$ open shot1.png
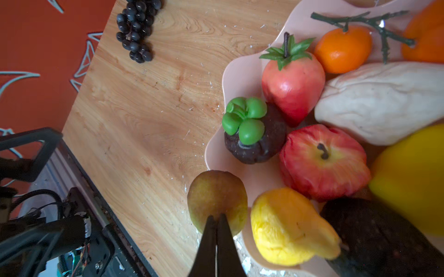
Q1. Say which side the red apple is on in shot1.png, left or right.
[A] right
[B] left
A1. [A]

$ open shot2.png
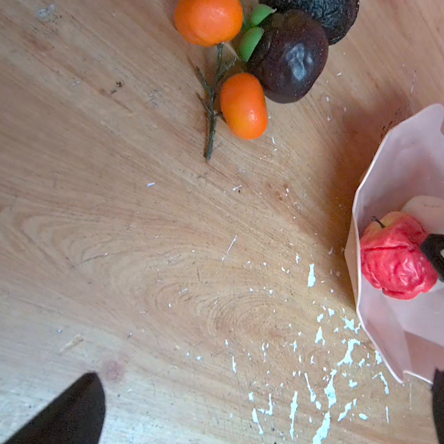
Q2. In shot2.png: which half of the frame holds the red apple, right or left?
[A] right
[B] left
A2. [A]

